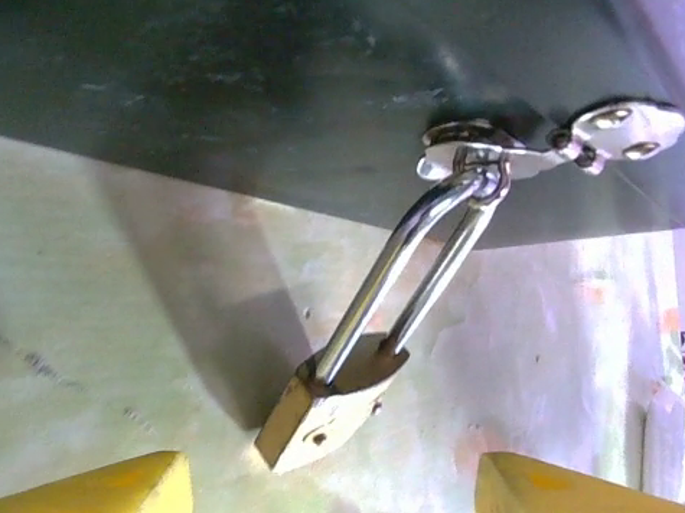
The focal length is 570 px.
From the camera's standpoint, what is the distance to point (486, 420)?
8.19 inches

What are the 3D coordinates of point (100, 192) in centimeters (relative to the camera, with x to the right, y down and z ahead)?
(-4.3, -1.2, 10.0)

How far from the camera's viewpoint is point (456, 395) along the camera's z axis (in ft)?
0.632

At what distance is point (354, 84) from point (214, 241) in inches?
2.35

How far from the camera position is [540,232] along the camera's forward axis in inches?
6.69

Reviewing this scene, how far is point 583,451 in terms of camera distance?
28.7cm

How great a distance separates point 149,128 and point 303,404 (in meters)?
0.057

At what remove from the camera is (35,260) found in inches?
3.57

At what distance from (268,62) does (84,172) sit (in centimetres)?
5.1

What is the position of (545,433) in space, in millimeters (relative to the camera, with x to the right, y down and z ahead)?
(90, 78, 251)

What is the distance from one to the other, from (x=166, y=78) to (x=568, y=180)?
7.9 cm

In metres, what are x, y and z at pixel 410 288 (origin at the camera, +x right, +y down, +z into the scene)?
(0.021, 0.010, 0.176)

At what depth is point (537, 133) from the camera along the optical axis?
0.083 m

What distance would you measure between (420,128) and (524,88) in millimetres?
19

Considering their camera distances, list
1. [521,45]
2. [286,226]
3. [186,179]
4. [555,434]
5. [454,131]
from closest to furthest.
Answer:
[521,45]
[454,131]
[186,179]
[286,226]
[555,434]

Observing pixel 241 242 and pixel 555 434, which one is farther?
pixel 555 434

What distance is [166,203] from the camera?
4.37 inches

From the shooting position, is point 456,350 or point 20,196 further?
point 456,350

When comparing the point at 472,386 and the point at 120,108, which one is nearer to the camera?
the point at 120,108

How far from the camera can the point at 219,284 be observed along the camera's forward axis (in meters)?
0.119

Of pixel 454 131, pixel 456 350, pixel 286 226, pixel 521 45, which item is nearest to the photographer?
pixel 521 45

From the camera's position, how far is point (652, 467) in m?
0.364

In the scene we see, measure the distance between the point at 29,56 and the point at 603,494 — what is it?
0.291ft
